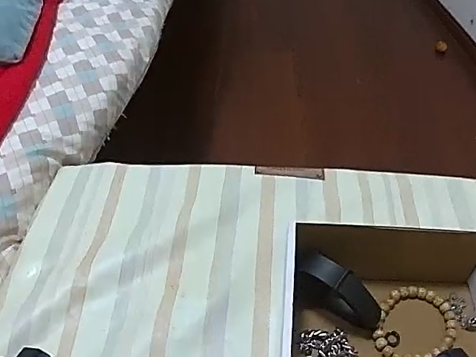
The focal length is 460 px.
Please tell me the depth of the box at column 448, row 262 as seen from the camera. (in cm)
35.6 centimeters.
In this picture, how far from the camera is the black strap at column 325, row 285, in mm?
323 millimeters.
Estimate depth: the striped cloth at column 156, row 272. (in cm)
39.1 centimeters.
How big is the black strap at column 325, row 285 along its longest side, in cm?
6.9 centimeters.
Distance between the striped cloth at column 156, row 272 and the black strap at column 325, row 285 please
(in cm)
15.1 centimeters.
